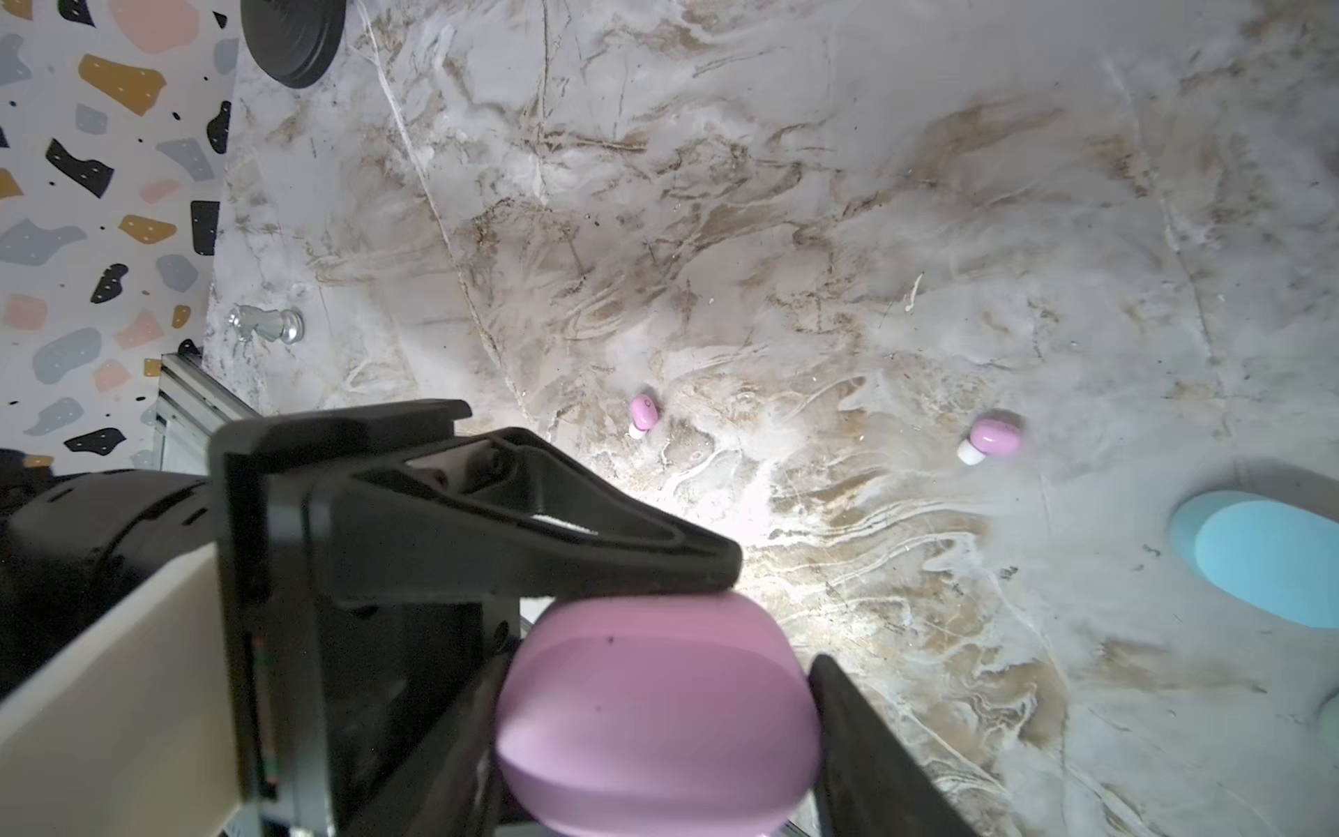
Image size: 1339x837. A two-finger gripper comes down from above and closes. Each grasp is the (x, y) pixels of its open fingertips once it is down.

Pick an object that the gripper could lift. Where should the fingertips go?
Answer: [[964, 401], [1000, 476]]

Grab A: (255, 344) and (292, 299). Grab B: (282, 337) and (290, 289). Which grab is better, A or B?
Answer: A

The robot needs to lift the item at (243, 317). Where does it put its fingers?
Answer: [[270, 301], [279, 349]]

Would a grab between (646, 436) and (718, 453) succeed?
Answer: No

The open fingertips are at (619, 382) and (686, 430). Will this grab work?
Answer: Yes

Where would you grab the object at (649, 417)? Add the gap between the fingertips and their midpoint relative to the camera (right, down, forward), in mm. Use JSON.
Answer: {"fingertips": [[605, 418], [689, 412]], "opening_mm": 61, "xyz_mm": [-10, 1, 311]}

